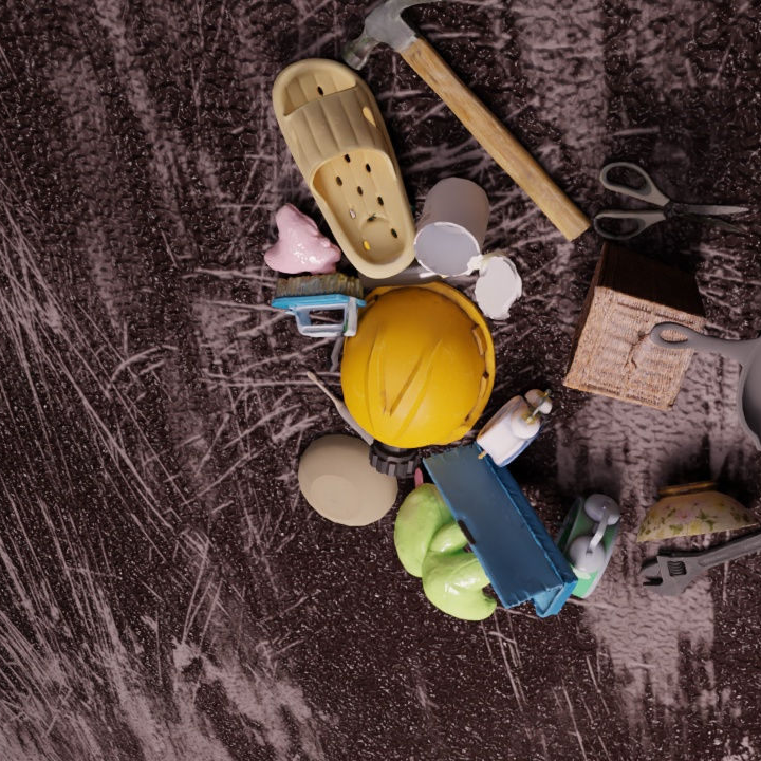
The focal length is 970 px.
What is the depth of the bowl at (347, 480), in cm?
140.6
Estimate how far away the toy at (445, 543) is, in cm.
133.4
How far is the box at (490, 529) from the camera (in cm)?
123.6
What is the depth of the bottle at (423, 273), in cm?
116.7
